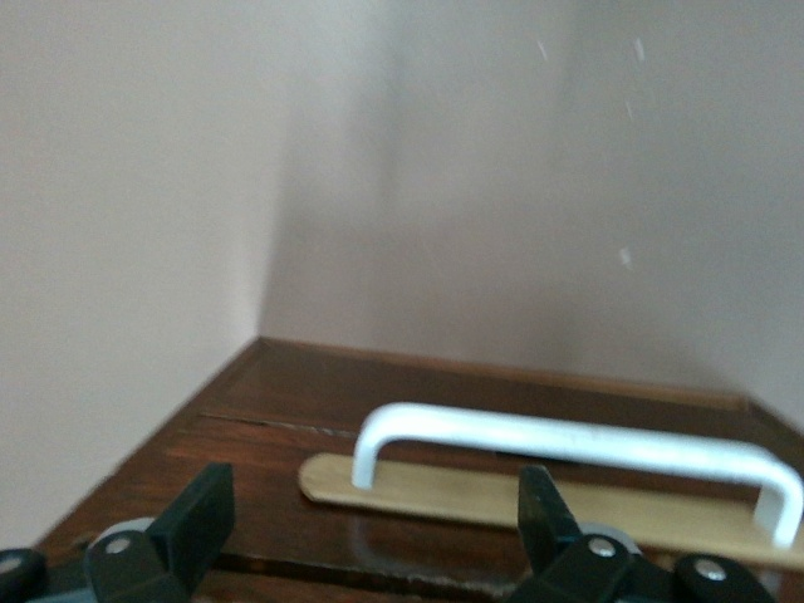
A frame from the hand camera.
The TCP, moving up or down in the tool frame to center on the white handle at (730,461), needs to go 0.004 m up.
The side offset from the fingertips to the white handle at (730,461) works out to 0.130 m to the right.
In this image, the depth of the white handle at (730,461) is roughly 0.178 m.
